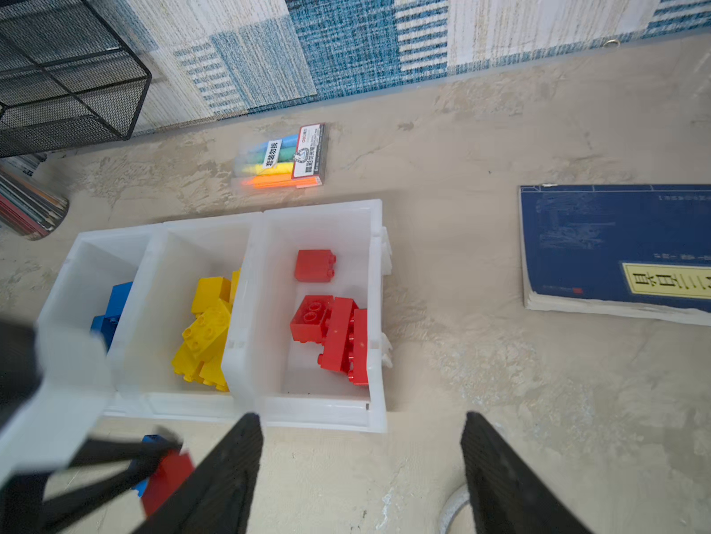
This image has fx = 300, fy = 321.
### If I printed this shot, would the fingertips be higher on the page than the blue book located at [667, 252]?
no

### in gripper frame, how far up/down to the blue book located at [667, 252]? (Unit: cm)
2.4 down

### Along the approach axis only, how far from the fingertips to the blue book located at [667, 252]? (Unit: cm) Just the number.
17.5

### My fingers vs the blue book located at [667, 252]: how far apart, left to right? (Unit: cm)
27.2 to the right

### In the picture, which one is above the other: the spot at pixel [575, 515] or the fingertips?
the fingertips

